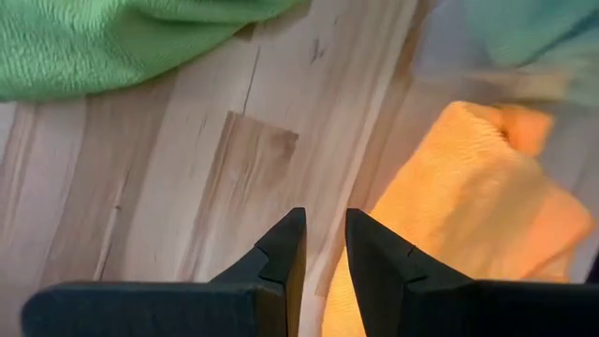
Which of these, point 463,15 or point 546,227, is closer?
point 463,15

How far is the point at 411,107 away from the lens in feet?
0.66

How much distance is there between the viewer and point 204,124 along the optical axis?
17.3 cm

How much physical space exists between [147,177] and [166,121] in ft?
0.11

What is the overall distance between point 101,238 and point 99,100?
77mm

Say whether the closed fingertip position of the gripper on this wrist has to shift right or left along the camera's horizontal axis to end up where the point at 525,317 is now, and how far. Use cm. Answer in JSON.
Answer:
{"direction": "right", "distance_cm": 1.7}

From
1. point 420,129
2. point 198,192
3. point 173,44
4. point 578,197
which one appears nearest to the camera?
point 173,44

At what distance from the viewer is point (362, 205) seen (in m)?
0.20

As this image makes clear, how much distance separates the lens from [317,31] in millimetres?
178

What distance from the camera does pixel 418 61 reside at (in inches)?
7.59

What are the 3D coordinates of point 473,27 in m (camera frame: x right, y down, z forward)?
(0.108, -0.090, 0.189)

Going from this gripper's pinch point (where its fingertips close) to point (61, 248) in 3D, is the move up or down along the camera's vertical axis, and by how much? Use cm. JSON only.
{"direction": "down", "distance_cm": 2.4}

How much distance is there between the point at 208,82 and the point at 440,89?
148 mm

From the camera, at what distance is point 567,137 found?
22.8cm

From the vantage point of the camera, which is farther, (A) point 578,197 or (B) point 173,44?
(A) point 578,197

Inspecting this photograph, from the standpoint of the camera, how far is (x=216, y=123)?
0.573 feet

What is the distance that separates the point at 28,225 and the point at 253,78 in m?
0.15

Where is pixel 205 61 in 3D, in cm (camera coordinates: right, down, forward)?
(-5.4, -6.1, 16.8)

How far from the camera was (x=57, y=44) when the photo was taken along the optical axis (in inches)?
5.23

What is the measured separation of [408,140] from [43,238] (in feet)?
0.74

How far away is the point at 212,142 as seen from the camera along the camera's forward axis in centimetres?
17.6

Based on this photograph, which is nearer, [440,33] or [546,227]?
[440,33]

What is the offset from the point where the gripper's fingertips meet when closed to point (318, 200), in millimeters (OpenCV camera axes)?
(1, 0, 88)

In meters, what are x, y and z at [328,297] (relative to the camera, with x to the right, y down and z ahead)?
(0.018, 0.083, 0.200)

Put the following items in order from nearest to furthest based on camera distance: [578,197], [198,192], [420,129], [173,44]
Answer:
[173,44]
[198,192]
[420,129]
[578,197]

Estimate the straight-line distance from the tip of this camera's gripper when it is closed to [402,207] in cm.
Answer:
6.9

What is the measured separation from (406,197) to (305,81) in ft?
0.29
